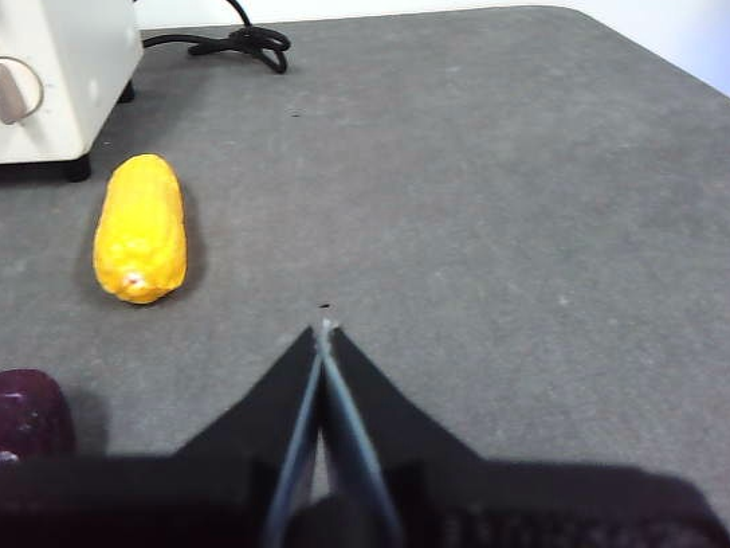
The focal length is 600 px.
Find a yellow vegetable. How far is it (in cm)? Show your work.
Location: (138, 246)
Endpoints: (97, 229), (183, 229)
Apparent size = 183 - 97 = 86 px
Real size ~ 4.3 cm
Distance = focal length * real size / apparent size = 600 * 4.3 / 86 = 30.0 cm
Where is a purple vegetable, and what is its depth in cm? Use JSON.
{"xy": [14, 417], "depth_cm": 20.9}
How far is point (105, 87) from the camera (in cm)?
44.0
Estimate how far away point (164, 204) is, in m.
0.332
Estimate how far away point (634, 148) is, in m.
0.450
